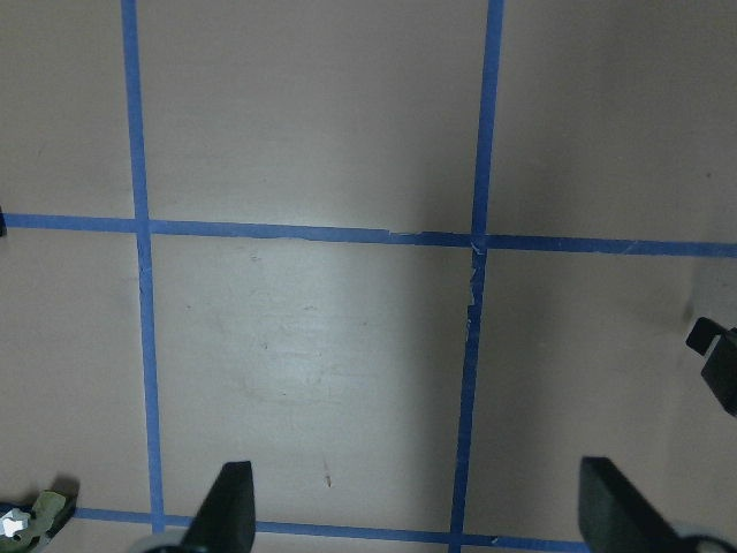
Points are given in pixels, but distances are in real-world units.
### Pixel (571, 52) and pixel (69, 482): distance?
20 inches

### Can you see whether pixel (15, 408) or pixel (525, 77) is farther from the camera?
Pixel (15, 408) is the farther one.

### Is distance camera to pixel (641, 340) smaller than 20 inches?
yes

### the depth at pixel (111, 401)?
It's 16 inches away.

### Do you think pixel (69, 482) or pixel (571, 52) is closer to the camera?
Pixel (571, 52) is nearer.

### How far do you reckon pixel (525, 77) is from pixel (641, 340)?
Roughly 8 inches in a straight line.

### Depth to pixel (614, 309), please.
The camera is 15 inches from pixel (614, 309).

